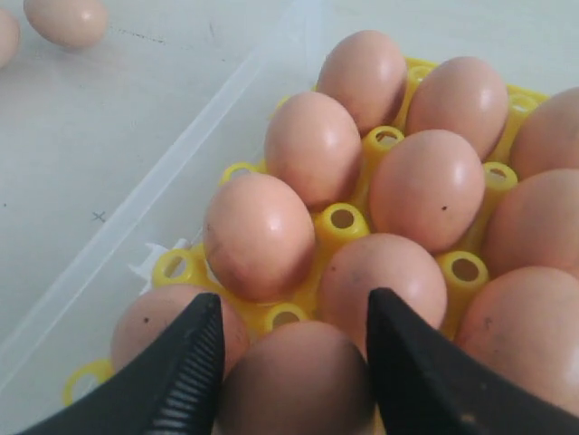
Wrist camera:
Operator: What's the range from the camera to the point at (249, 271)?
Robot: 155mm.
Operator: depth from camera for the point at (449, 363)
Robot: 75mm.
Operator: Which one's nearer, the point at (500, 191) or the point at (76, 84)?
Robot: The point at (500, 191).
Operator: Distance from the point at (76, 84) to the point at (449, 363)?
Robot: 296mm.
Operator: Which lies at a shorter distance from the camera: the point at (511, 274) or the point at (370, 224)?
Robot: The point at (511, 274).
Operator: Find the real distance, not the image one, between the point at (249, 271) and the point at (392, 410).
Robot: 94mm.
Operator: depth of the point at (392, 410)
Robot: 66mm.
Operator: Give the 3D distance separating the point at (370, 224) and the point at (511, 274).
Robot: 56mm.
